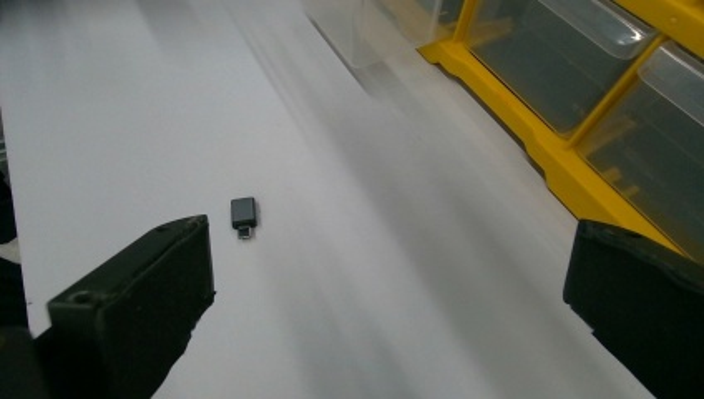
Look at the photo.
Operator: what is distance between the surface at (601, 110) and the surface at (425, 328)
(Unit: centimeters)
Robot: 15.9 cm
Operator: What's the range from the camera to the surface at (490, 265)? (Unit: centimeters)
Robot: 21.8 cm
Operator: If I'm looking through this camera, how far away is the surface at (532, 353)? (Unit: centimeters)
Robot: 19.4 cm
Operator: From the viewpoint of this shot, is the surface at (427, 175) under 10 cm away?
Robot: no
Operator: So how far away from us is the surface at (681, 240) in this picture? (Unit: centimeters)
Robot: 19.7 cm
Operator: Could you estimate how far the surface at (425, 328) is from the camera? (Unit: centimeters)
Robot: 19.8 cm
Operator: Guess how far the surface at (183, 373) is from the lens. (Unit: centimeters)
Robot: 18.3 cm
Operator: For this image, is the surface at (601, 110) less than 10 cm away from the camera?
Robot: no
